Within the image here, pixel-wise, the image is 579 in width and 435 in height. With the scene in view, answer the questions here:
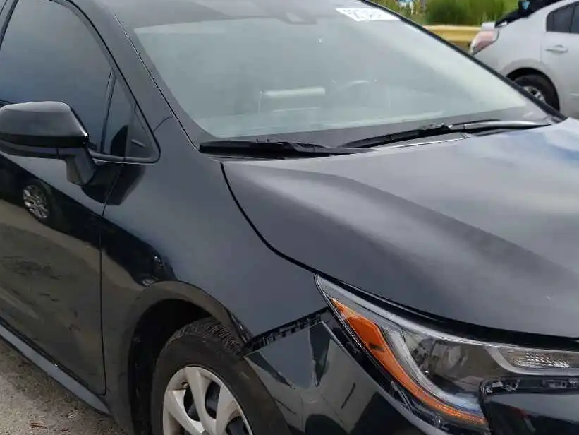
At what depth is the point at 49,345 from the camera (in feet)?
10.1

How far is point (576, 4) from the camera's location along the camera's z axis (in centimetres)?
800

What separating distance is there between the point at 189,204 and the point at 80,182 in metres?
0.53

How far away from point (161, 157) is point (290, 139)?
1.24 feet

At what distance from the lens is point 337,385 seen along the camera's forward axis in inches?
74.9

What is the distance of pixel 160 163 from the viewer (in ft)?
8.33

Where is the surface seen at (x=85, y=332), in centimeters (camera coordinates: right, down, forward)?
(-63, 36, 280)

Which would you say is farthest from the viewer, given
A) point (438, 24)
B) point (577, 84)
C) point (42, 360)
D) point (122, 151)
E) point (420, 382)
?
point (438, 24)

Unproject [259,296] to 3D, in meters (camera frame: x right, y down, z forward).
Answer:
(-0.07, 0.19, 2.10)

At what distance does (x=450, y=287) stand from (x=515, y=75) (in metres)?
6.88

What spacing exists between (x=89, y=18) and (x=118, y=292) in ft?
3.29

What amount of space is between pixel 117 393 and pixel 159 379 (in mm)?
264

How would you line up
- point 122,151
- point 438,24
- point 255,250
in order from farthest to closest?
point 438,24
point 122,151
point 255,250

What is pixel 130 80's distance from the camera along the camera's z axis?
2.74 meters

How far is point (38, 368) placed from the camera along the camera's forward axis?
341 centimetres

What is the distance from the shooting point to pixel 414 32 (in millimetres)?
3651

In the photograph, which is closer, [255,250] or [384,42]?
[255,250]

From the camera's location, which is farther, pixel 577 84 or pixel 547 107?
pixel 577 84

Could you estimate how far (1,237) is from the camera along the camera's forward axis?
10.7ft

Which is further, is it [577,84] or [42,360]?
[577,84]

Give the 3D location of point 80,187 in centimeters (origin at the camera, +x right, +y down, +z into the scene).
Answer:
(-63, -9, 277)

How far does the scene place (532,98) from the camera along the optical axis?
3.42 meters

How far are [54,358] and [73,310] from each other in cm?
33
